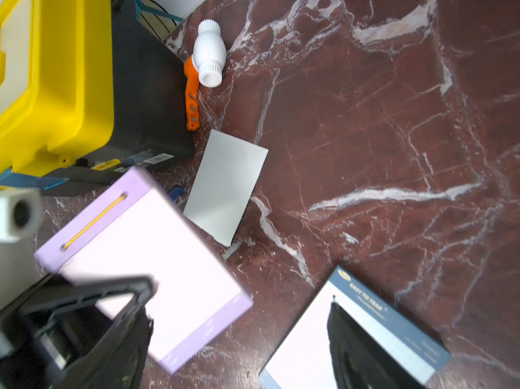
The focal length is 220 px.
Please give the horizontal and the vertical move that line up the jaws with the yellow toolbox located at (31, 83). (Unit: cm)
=> left by 15.8 centimeters, up by 8.1 centimeters
Along the approach vector, what's the offset from the TCP to the yellow toolbox located at (31, 83), in cm?
=> 12.0 centimeters
